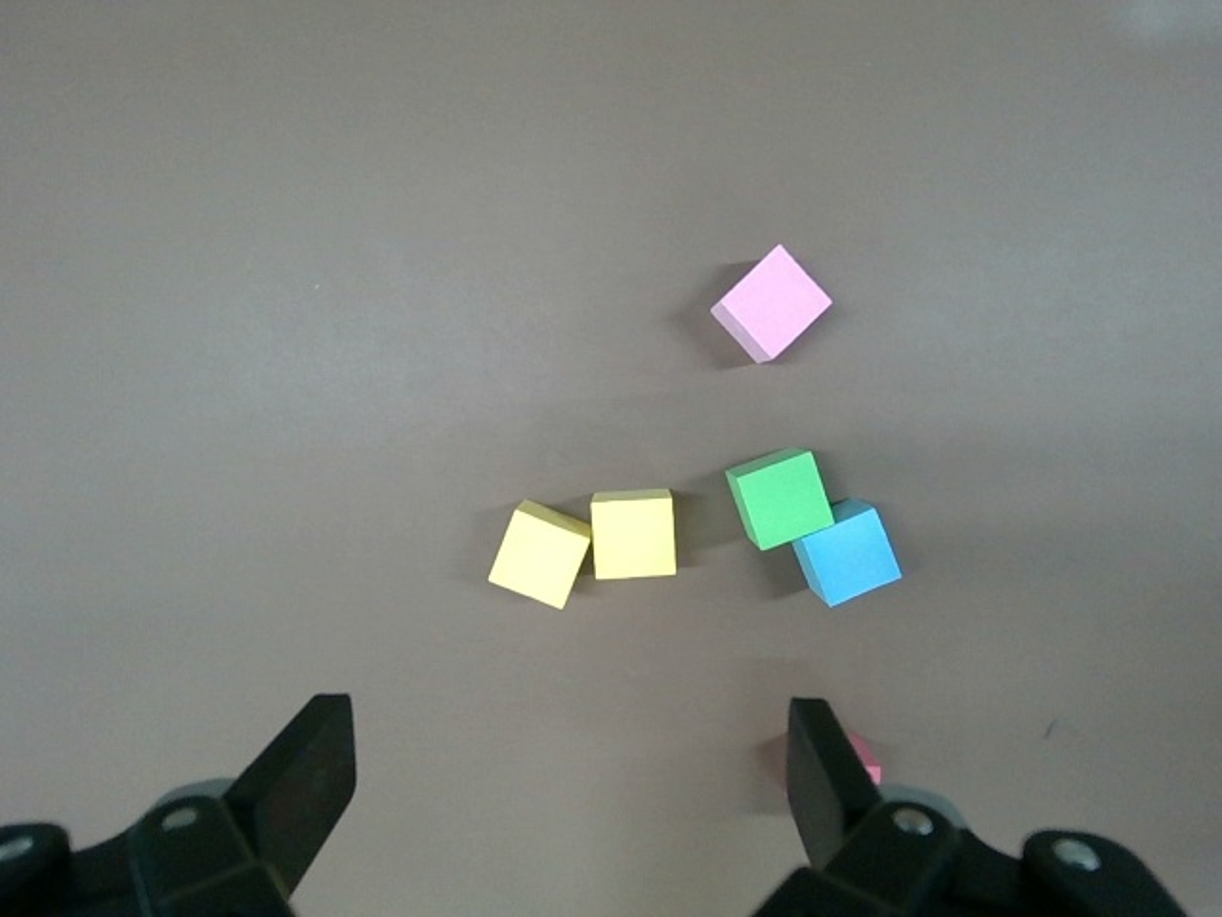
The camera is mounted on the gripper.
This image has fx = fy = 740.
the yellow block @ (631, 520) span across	6.0 centimetres.
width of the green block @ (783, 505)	6.6 centimetres.
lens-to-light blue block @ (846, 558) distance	57.2 centimetres.
